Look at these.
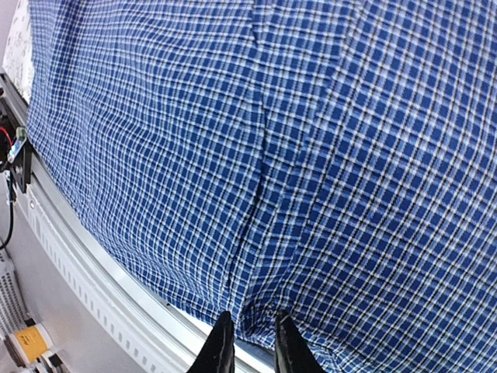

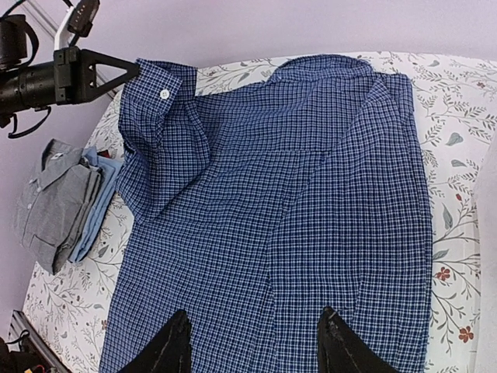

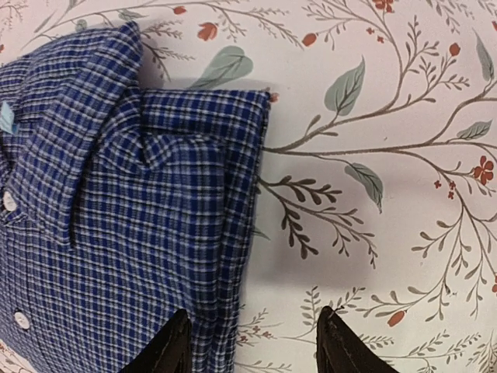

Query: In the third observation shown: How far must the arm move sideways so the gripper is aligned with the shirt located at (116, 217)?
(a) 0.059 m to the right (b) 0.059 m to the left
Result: b
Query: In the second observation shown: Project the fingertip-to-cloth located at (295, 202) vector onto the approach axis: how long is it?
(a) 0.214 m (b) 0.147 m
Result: a
